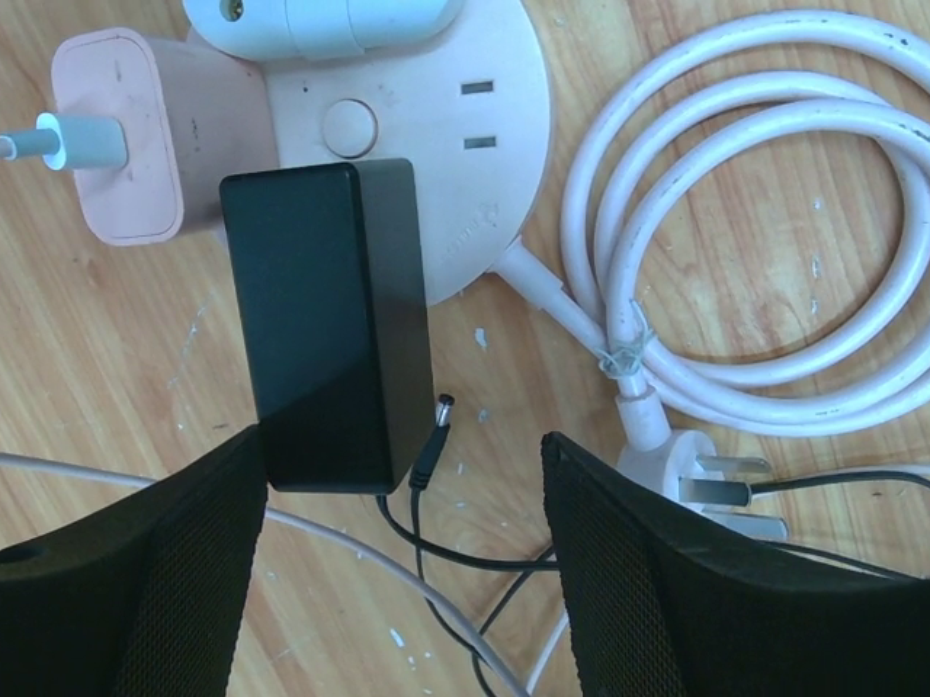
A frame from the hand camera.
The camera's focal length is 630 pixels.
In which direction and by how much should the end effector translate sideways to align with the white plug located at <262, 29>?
Left by 3.4 cm.

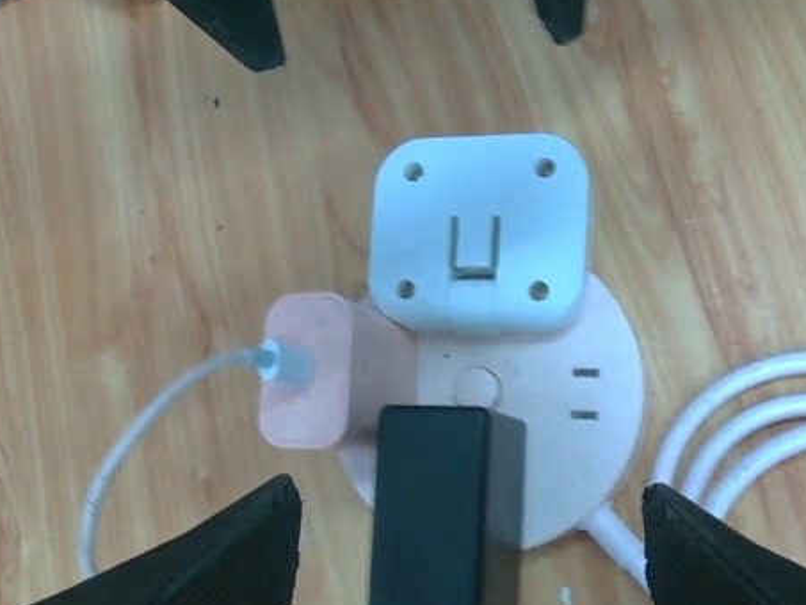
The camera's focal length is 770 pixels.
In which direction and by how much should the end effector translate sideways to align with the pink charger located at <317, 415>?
Left by 4.1 cm.

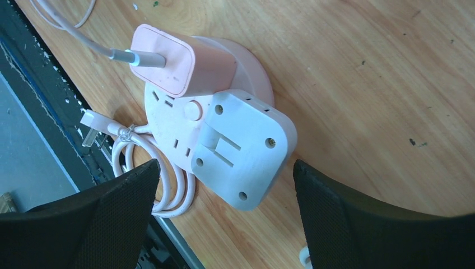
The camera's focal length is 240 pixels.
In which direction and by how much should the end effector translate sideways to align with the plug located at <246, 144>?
Right by 1.2 cm.

